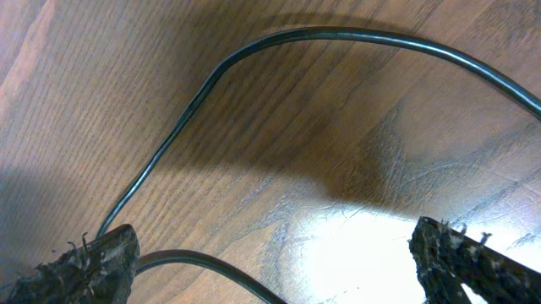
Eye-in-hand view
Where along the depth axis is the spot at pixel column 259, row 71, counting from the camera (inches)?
about 5.2 in
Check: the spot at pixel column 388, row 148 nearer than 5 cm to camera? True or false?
false
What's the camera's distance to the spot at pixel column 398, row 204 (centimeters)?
about 12.3 cm
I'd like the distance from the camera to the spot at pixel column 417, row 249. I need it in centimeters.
about 8.8 cm
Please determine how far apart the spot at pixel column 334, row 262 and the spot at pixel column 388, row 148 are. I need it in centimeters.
about 6.1 cm
